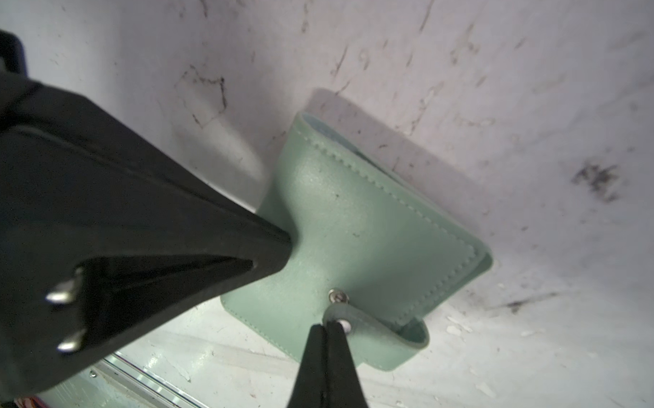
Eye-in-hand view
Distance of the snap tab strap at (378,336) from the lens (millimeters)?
Somewhere near 97 mm.
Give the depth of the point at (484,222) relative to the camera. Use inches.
The point at (484,222) sits about 3.3 in away.
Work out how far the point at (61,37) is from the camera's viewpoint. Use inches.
It's 4.3 in away.
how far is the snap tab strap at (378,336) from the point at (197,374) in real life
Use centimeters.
Around 19.4 cm.
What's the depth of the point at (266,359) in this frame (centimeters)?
Roughly 16.4 cm from the viewpoint.
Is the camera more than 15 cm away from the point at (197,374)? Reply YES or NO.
YES
